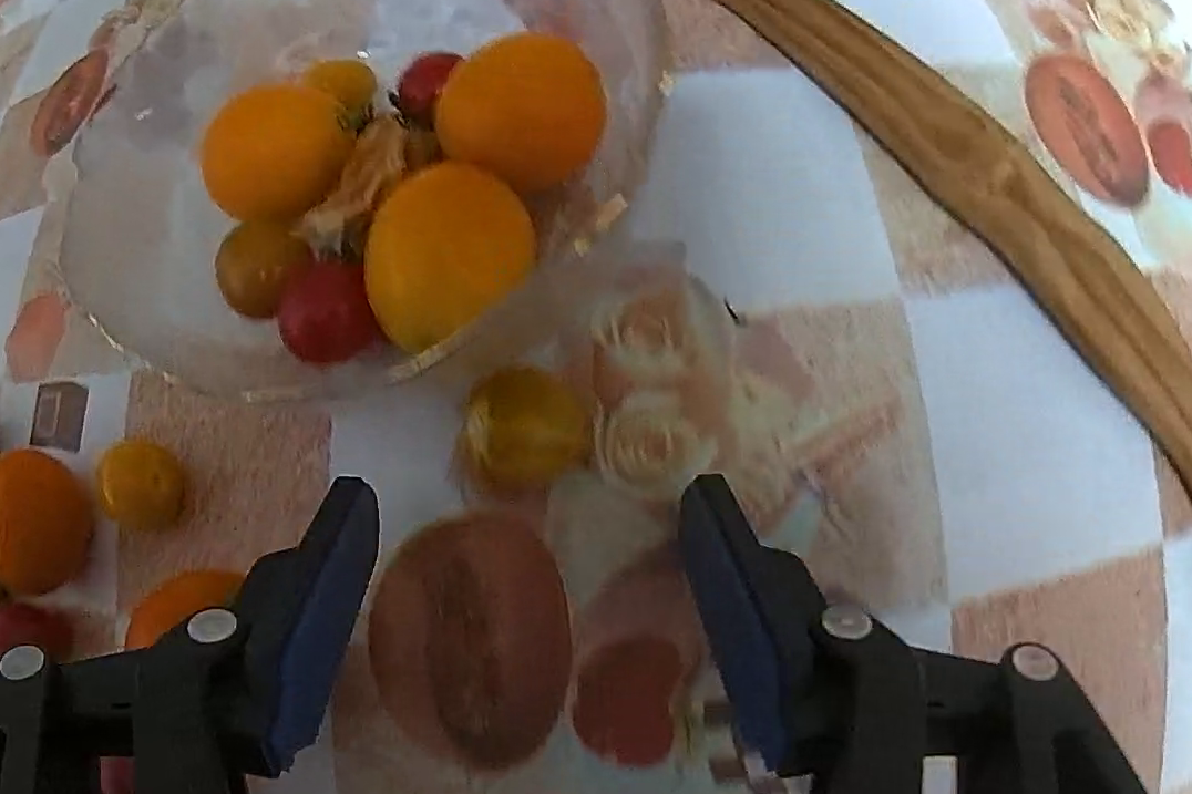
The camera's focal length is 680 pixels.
the on-screen vertical direction for getting the long wooden back scratcher to the lone yellow tomato at (524, 426) is down
Since the long wooden back scratcher won't move, the lone yellow tomato at (524, 426) must go to the right in the image to meet it.
